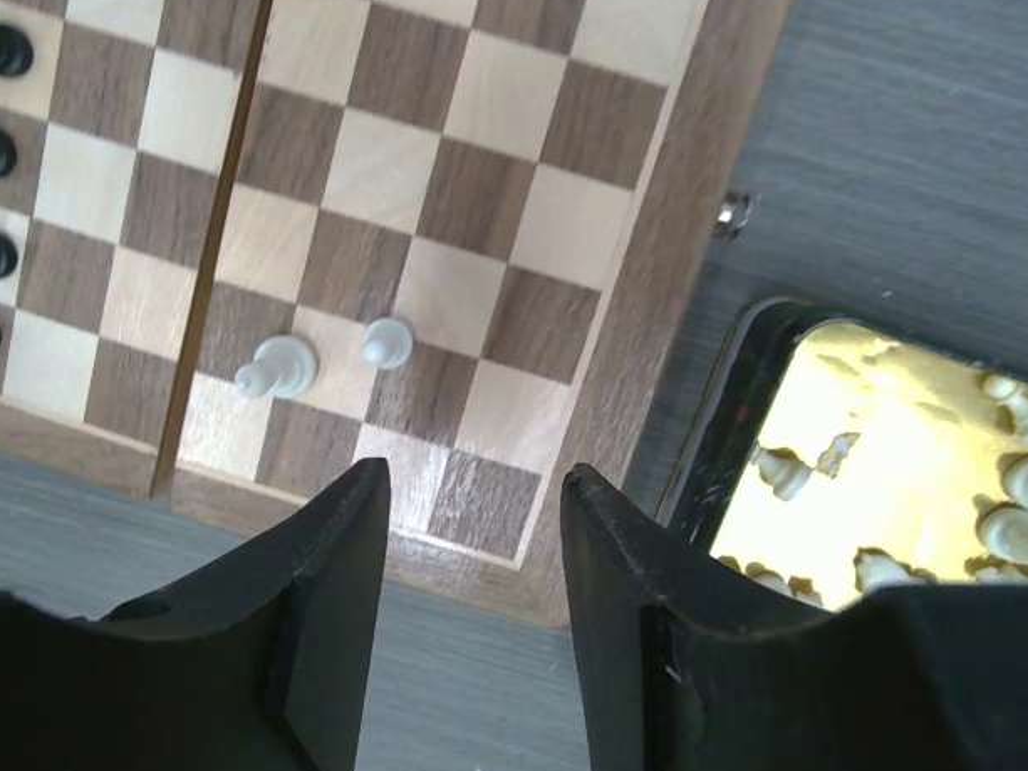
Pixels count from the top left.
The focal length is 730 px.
Q: Not the length, the width: how wide is the cream-white pawn at <282, 371>, in mm?
A: 22 millimetres
Q: Give the depth of the wooden chessboard at <490, 141> relative to the camera. Use mm.
A: 214 millimetres
Q: Estimate depth: the cream-white pawn at <282, 371>. Use mm.
A: 222 millimetres
